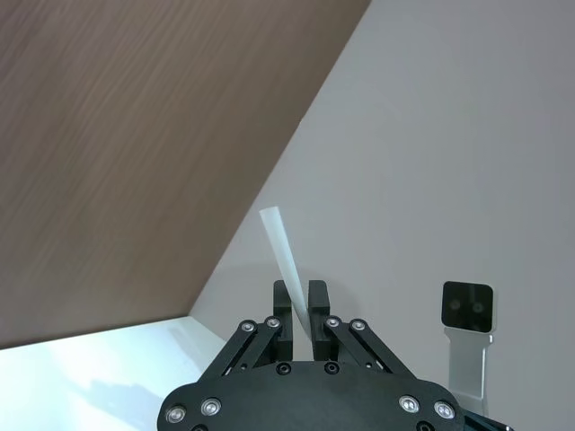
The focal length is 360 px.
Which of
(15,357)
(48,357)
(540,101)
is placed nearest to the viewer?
(15,357)

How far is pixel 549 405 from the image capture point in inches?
23.60

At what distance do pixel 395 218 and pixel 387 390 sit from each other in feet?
2.075

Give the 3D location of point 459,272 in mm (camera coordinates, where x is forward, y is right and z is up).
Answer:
(687, 338, -108)

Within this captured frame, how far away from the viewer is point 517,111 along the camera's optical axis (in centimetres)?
68.9

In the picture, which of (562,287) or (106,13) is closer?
(106,13)

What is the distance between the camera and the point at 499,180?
2.244ft

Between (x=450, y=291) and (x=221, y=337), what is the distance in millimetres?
575

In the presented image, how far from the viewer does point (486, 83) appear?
2.334 ft

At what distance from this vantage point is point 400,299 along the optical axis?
70.8 cm

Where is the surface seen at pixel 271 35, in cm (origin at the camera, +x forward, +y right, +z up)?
(53.3, -2.2, 27.6)

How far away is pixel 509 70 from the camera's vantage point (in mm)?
702

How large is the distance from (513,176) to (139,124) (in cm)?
66.6

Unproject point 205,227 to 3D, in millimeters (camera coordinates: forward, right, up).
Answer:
(653, -150, -19)

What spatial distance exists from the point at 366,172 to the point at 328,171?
8.0cm

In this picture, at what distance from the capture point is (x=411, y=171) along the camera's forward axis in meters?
0.733

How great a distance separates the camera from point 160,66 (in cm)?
38.0

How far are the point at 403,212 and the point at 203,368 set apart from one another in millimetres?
484

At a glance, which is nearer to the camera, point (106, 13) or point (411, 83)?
point (106, 13)

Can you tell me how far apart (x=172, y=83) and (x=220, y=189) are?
0.250 m

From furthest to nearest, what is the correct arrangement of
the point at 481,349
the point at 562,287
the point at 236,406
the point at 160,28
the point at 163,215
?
the point at 562,287
the point at 163,215
the point at 160,28
the point at 481,349
the point at 236,406

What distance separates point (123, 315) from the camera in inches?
22.34

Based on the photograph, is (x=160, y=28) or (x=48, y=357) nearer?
(x=160, y=28)
